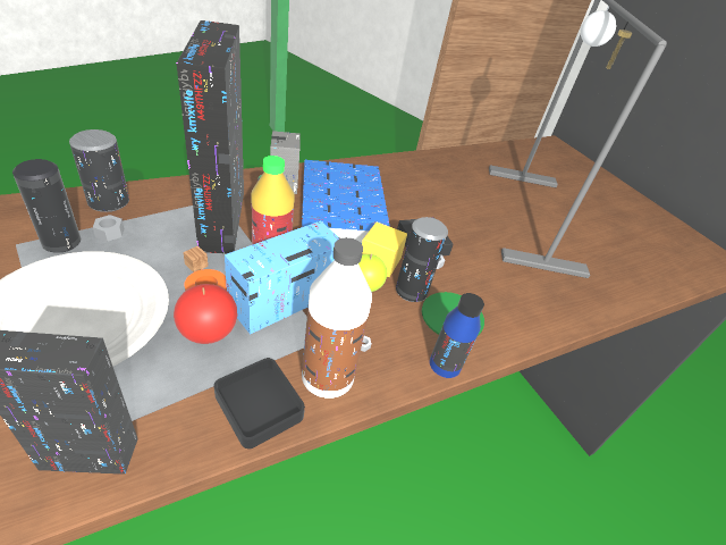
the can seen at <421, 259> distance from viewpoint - 683 mm
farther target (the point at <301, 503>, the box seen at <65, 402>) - the point at <301, 503>
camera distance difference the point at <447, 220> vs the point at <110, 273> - 249 mm
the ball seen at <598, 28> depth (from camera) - 809 mm
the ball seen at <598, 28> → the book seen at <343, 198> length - 531 mm
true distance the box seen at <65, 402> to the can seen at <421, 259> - 461 mm
